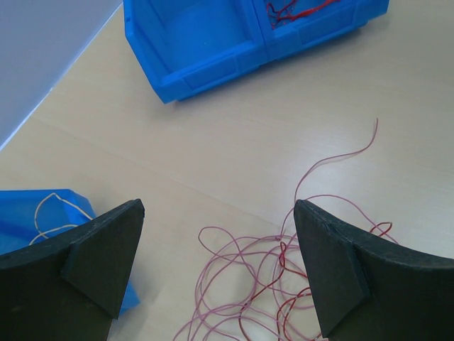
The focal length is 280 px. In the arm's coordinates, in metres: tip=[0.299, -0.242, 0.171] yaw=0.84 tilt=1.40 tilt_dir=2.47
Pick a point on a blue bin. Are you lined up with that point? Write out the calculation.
Blue bin: pixel (193, 45)
Spot straight below the gripper: (267, 260)
Gap right in the picture ≈ -0.093 m
Gap up in the picture ≈ 0.338 m
Picture right, in the arm's axes = (cos(yaw), sin(yaw)) = (cos(0.84), sin(0.84)) = (0.667, 0.745)
Picture up, in the arm's axes = (-sin(yaw), cos(yaw)) = (-0.745, 0.667)
Move = gap right × picture right + gap up × picture up = -0.093 × (0.667, 0.745) + 0.338 × (-0.745, 0.667) = (-0.314, 0.156) m
Goal = tip + move = (0.299, -0.242) + (-0.314, 0.156) = (-0.015, -0.086) m
Length of the move = √((-0.314)² + 0.156²) = 0.351 m
Lined up (within 0.02 m)? 0.351 ≥ 0.02, so no
